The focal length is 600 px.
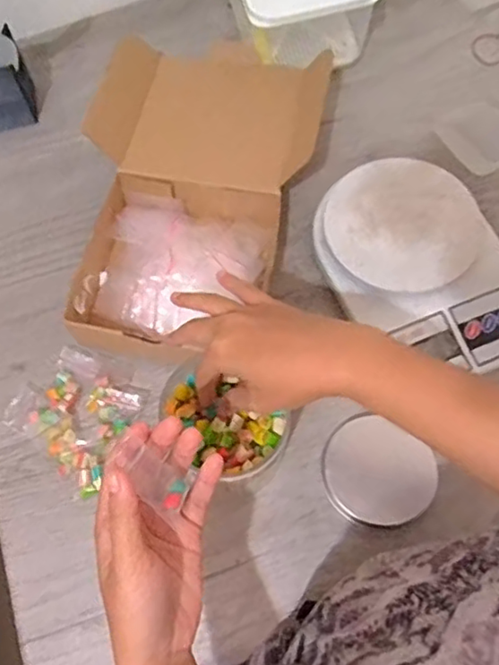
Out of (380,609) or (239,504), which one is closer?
(380,609)

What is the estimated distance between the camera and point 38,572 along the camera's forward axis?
484 millimetres

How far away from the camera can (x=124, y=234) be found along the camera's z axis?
0.578 meters

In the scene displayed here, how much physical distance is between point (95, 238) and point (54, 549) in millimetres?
284

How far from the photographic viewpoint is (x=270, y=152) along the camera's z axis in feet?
1.947

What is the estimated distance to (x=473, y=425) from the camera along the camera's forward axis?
35.6 cm

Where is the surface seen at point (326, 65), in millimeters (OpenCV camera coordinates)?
(69, -251, 590)

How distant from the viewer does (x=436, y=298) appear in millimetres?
558

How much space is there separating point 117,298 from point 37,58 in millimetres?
327

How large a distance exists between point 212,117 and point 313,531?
415 mm

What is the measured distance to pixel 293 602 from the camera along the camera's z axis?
483 millimetres

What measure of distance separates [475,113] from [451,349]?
24.8 centimetres

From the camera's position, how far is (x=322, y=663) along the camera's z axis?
0.346 meters

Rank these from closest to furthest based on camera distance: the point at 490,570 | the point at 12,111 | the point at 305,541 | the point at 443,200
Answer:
the point at 490,570 < the point at 305,541 < the point at 443,200 < the point at 12,111

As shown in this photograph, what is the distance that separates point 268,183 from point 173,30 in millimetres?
259

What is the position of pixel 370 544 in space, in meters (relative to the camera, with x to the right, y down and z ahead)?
(0.095, 0.173, 0.499)

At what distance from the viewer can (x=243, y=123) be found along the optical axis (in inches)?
24.77

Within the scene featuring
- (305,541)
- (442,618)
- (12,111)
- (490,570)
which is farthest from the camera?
(12,111)

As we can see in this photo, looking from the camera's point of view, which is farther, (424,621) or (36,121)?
(36,121)

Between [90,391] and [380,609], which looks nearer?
[380,609]

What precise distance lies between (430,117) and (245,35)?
0.218 m

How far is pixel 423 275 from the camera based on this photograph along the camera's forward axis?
55.9 cm

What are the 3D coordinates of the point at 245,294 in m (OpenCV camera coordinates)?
(-0.005, -0.027, 0.435)
